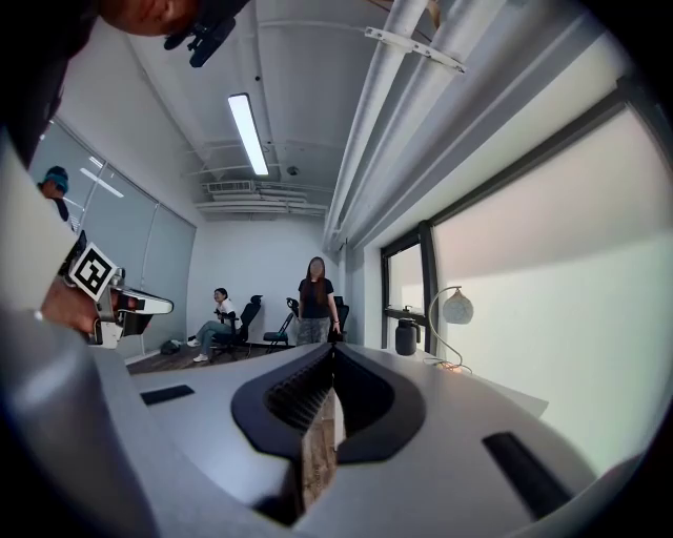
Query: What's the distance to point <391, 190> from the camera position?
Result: 1.28 m
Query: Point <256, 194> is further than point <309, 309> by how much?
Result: 0.76 m
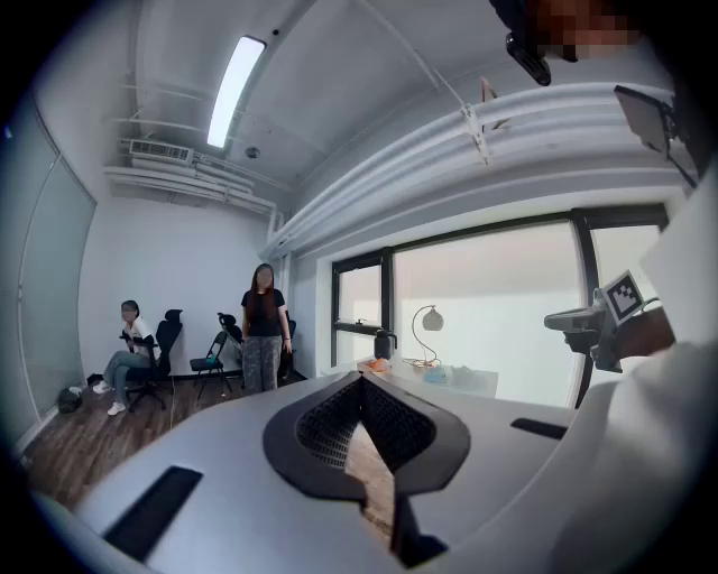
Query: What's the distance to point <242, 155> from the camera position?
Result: 1.71 m
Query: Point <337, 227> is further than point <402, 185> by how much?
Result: 0.74 m
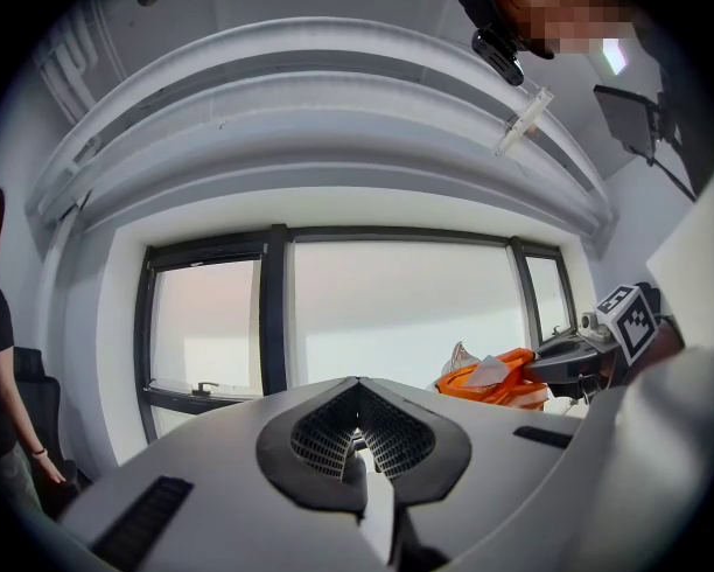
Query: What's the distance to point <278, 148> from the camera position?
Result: 0.65 m
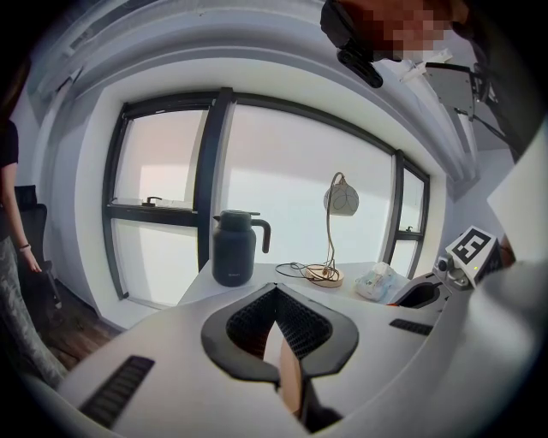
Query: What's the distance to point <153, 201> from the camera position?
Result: 0.69 m
